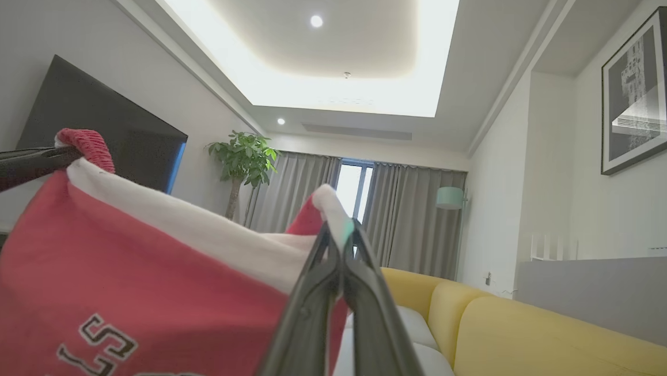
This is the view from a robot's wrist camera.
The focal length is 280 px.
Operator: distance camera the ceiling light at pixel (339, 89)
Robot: Looks like 3.24 metres.
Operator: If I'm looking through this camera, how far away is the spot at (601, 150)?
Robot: The depth is 1.39 metres.
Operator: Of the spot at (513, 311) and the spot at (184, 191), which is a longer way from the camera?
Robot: I think the spot at (184, 191).
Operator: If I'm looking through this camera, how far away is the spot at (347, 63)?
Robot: Estimated at 2.80 metres.
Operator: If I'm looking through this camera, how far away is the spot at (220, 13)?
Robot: Roughly 2.52 metres.
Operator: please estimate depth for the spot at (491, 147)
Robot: 2.67 metres.
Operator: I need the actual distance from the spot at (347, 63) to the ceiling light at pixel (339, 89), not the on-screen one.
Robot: It comes to 0.46 metres.
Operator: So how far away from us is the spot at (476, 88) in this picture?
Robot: Somewhere near 2.51 metres.
